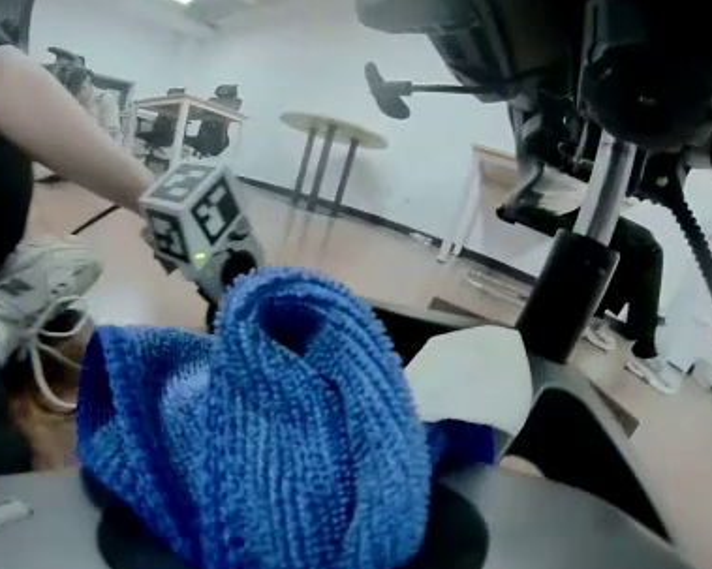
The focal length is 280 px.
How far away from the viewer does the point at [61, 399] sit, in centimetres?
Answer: 16.4 centimetres
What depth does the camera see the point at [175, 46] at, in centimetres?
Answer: 282.2 centimetres
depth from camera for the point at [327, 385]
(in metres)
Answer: 0.064 metres
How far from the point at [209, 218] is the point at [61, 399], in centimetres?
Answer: 22.7 centimetres
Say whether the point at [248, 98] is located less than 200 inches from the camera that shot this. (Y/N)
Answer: Y
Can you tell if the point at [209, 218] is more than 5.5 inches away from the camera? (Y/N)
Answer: Y
